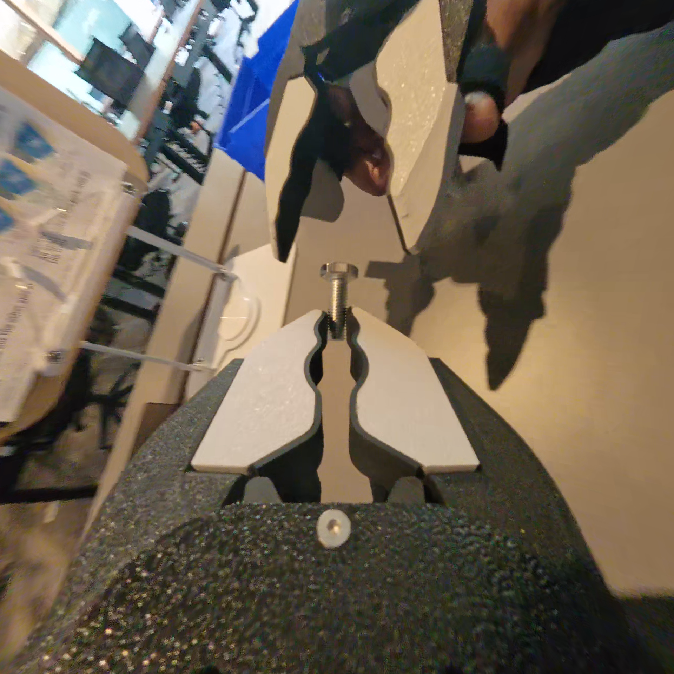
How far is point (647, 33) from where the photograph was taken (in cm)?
21.1

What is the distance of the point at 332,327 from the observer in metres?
0.136

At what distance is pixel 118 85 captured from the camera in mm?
2250

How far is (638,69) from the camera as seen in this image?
206mm

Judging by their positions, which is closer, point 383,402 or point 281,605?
point 281,605

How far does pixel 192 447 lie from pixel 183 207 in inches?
149.88

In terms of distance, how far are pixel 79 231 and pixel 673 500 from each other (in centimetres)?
47.9

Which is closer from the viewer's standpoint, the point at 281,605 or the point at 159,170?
the point at 281,605

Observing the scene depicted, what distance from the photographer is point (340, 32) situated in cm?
12.8

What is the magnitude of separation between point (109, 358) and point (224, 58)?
13.235ft

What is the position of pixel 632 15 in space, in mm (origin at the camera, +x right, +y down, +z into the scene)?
(163, -178, 156)

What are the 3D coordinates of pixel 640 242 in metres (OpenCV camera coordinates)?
(0.185, -0.058, 0.173)

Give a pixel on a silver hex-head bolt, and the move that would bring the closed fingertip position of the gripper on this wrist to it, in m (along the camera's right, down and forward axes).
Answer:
[338,277], offset (0.001, -0.017, -0.007)

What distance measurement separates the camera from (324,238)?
0.343 metres

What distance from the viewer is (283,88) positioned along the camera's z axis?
0.500 ft

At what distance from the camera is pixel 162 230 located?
6.593ft

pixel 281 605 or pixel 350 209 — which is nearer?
pixel 281 605

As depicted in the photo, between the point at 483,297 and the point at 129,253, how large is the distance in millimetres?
2365
